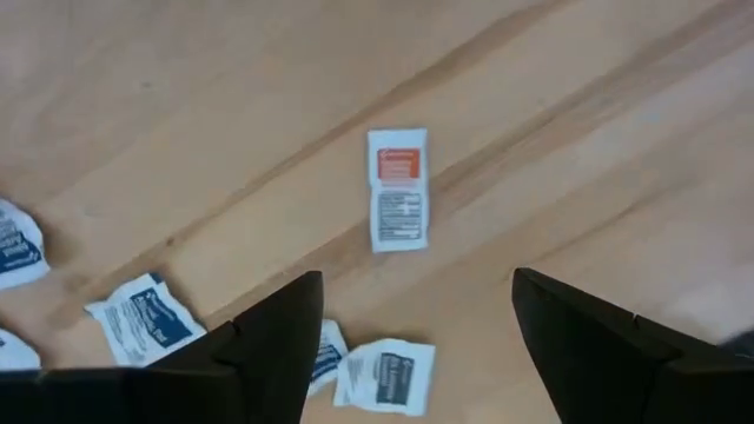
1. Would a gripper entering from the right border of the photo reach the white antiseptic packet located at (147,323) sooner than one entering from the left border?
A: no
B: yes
A
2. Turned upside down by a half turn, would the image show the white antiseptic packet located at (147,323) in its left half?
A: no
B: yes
A
